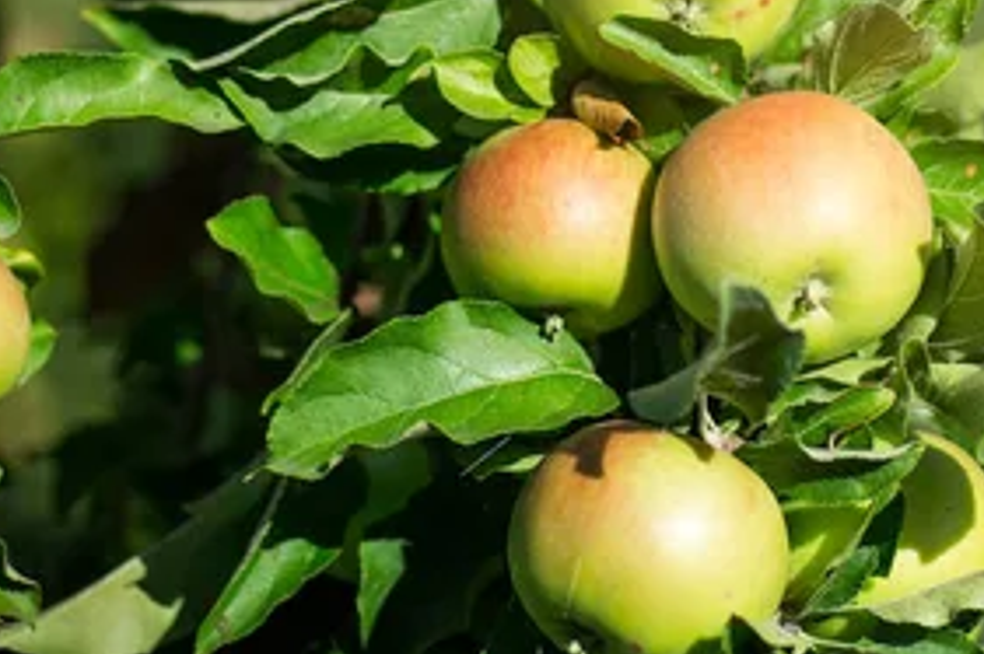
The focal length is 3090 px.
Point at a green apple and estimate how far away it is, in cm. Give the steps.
Location: (646, 550)
Edge pixels: (513, 519), (786, 582)
Apparent size = sqrt((786 - 513)^2 + (582 - 519)^2) = 280 px
Real size: about 6.7 cm
Distance = focal length * real size / apparent size = 3090 * 6.7 / 280 = 73.9 cm
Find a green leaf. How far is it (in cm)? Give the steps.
Location: (435, 386)
Edge pixels: (271, 421), (586, 358)
Apparent size = sqrt((586 - 271)^2 + (421 - 358)^2) = 321 px
Real size: about 8.0 cm
Distance = focal length * real size / apparent size = 3090 * 8.0 / 321 = 77.0 cm
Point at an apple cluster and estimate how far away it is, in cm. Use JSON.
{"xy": [695, 246], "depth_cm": 75.7}
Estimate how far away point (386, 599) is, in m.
0.828
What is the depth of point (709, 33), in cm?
80.6
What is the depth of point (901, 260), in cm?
76.2
